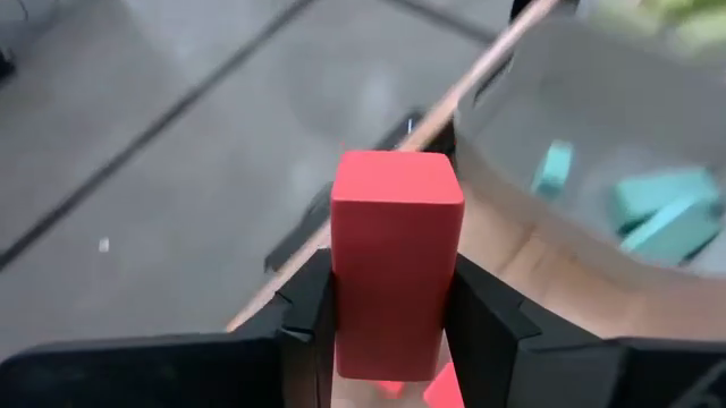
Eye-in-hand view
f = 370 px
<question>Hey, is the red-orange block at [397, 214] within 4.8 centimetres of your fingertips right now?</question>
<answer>yep</answer>
